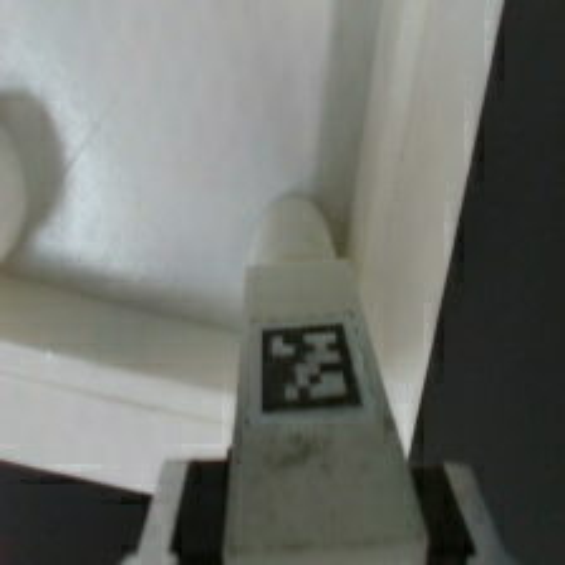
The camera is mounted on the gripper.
Operator: What's the camera's distance to the point at <94, 26>? [centimetres] Number only.
Robot: 13.3
Operator: The point at <210, 329> is how far from the round boss near <16, 177>? [centimetres] Number only.
Robot: 7.4
Operator: Please tell me whether the point at <210, 329> or the point at <450, 54> is farther from the camera.
Robot: point at <210, 329>
